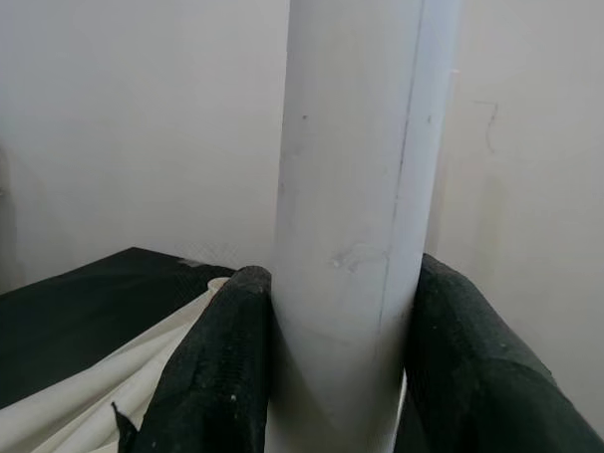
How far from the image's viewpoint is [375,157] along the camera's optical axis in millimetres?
67

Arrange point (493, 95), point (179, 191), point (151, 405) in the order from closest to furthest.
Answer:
1. point (151, 405)
2. point (493, 95)
3. point (179, 191)

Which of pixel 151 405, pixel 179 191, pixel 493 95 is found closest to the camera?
pixel 151 405

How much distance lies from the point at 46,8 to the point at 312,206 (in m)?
0.972

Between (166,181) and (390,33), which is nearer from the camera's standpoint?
(390,33)

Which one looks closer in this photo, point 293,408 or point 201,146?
point 293,408

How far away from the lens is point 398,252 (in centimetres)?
7.2

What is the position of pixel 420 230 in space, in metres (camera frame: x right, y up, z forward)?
(0.021, -0.001, 0.074)

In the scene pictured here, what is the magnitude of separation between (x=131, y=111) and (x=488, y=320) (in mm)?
862

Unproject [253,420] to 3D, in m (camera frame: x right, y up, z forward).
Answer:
(-0.007, -0.030, 0.062)

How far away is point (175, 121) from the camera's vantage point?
79.6 cm

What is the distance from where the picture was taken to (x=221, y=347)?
64mm

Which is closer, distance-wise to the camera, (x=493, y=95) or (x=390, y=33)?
(x=390, y=33)

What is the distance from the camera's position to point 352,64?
0.214ft

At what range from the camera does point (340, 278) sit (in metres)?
0.071

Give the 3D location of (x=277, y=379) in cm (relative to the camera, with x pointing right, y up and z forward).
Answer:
(-0.5, -3.0, 7.9)

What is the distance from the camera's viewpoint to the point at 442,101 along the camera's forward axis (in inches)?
2.74

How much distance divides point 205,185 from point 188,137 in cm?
9.8

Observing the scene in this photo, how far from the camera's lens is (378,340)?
0.075 m

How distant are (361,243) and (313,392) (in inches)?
1.19

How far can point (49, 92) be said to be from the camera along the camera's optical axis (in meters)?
0.827

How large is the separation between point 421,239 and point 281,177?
2.9 centimetres

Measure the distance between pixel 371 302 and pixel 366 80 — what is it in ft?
0.123
